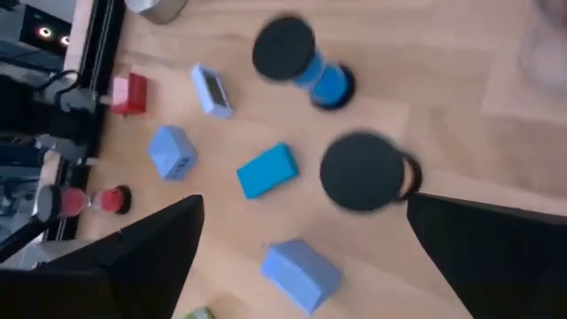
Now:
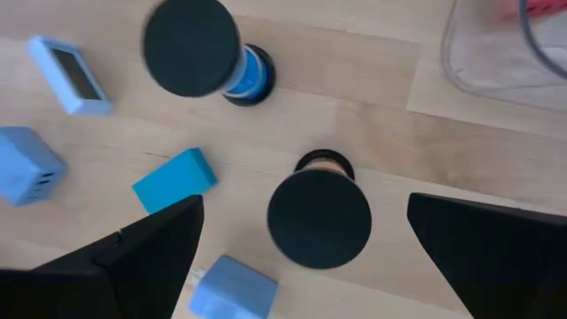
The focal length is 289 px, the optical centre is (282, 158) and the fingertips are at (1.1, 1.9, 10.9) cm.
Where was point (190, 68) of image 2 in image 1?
[279, 62]
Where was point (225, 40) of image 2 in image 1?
[302, 42]
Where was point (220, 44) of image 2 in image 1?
[299, 45]
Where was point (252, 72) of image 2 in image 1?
[330, 76]
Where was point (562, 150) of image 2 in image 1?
out of view
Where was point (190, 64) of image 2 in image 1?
[279, 59]
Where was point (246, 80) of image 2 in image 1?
[325, 82]
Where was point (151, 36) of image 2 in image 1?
[258, 46]
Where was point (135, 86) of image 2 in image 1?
[250, 98]
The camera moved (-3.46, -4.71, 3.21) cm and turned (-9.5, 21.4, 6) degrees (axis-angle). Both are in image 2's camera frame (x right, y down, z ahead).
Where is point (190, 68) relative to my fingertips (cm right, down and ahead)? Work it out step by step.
Same point in image 1: (279, 62)
Lens distortion: small
Without the rotation = (279, 62) rotated by (9.5, -21.4, -6) degrees = (145, 0)
Parallax in y = 0 − 68 = -68 px
Pixels from centre = 0 − 158 = -158 px
Depth = (focal length × move down − pixels from centre × move ahead) ÷ parallax = (289 × (-4.71) − (-158) × 3.21) ÷ (-68) = (-1361.19 − (-507.18)) ÷ (-68) = -854.01 ÷ (-68) = 12.6 cm
Right of the camera = (x − centre x) × depth ÷ focal length = (190 − 282) × 12.6 ÷ 289 = -4.0 cm
Down from the camera = (y − centre y) × depth ÷ focal length = (68 − 158) × 12.6 ÷ 289 = -3.9 cm
From the fingertips = (right, down, depth) − fingertips = (-4.0, -3.9, 12.6) − (1.1, 1.9, 10.9) = (-5.1, -5.8, 1.7) cm
Is that point where the fingertips would close? no
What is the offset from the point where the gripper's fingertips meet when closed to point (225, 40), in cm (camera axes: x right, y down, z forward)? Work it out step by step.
Same point in image 1: (302, 42)
Lens distortion: small
Without the rotation = (302, 42) rotated by (9.5, -21.4, -6) degrees = (171, -23)
Parallax in y = -23 − 40 = -63 px
Pixels from centre = -23 − 158 = -181 px
Depth = (focal length × move down − pixels from centre × move ahead) ÷ parallax = (289 × (-4.71) − (-181) × 3.21) ÷ (-63) = (-1361.19 − (-581.01)) ÷ (-63) = -780.18 ÷ (-63) = 12.4 cm
Right of the camera = (x − centre x) × depth ÷ focal length = (225 − 282) × 12.4 ÷ 289 = -2.4 cm
Down from the camera = (y − centre y) × depth ÷ focal length = (40 − 158) × 12.4 ÷ 289 = -5.1 cm
From the fingertips = (right, down, depth) − fingertips = (-2.4, -5.1, 12.4) − (1.1, 1.9, 10.9) = (-3.5, -7.0, 1.5) cm
Is that point where the fingertips would close? no
